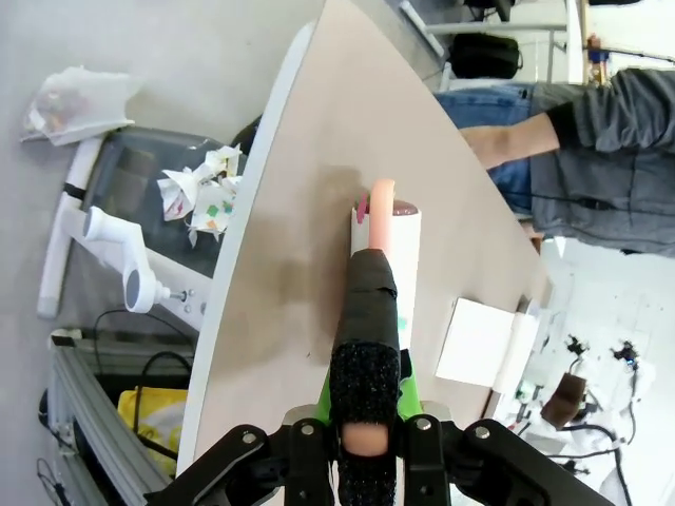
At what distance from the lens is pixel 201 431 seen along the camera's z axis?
18.8cm

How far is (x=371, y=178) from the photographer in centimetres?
26.3

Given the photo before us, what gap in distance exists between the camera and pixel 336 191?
0.773 feet

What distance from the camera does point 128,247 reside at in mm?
324

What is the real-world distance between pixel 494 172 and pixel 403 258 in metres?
0.557

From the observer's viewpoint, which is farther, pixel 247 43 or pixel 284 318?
pixel 247 43

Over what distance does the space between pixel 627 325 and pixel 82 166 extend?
447.0 centimetres

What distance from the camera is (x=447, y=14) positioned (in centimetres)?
208.5

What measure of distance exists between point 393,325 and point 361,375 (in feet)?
0.075

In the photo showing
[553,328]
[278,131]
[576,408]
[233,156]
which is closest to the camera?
[278,131]

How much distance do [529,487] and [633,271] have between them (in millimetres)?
4436

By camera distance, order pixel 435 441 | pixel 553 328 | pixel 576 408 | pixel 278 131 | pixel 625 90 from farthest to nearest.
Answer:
pixel 553 328 → pixel 576 408 → pixel 625 90 → pixel 278 131 → pixel 435 441

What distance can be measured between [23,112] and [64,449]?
82.1cm

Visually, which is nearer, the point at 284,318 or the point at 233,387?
the point at 233,387

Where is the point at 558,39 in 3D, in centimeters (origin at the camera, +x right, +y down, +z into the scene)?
(107.1, -106.1, 141.9)

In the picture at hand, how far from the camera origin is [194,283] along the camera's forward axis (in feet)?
1.157

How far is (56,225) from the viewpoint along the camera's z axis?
76.4 cm

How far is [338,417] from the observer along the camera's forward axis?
0.333 ft

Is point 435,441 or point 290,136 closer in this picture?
point 435,441

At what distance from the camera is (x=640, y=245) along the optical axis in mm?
554

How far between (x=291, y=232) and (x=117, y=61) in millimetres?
918

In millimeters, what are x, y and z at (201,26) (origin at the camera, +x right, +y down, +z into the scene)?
(-396, -676, 927)

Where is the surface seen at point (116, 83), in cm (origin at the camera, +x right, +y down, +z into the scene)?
(-49.2, -38.8, 69.0)
